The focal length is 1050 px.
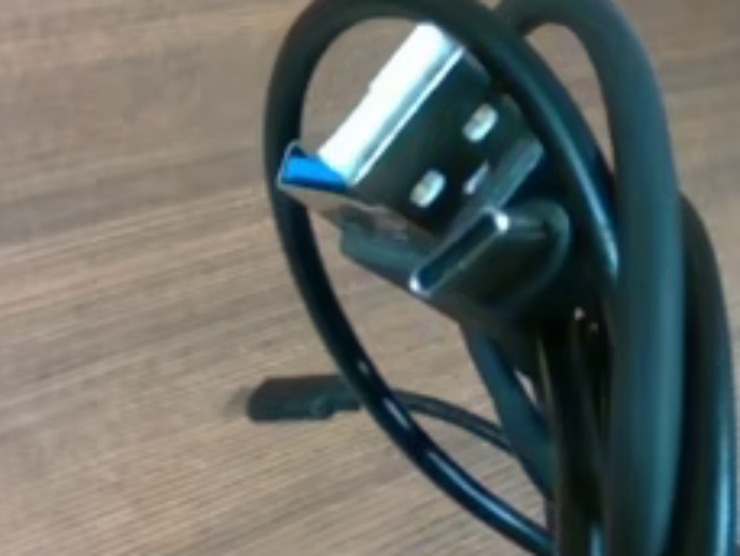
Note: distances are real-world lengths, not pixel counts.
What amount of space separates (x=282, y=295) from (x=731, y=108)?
193mm

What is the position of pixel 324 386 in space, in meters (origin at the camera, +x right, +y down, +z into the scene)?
(-0.012, 0.031, 0.310)

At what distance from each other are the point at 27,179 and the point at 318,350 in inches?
3.66

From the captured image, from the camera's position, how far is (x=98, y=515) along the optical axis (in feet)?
0.93

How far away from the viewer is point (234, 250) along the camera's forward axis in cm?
32.4

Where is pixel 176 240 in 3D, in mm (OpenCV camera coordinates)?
(-53, -10, 323)

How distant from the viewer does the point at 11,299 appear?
30.6 cm

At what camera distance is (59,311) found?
30.7cm

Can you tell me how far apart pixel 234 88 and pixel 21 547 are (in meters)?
0.15

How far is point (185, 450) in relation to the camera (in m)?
0.29

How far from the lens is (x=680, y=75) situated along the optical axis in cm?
39.5

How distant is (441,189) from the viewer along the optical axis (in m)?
0.10

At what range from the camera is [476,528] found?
299 mm

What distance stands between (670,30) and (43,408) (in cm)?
26.4

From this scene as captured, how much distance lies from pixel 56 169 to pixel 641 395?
27.6 cm

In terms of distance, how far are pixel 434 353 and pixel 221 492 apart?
0.07 metres

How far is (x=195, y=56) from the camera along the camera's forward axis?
35.3 cm

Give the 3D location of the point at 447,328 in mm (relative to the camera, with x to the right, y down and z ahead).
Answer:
(25, 15, 326)
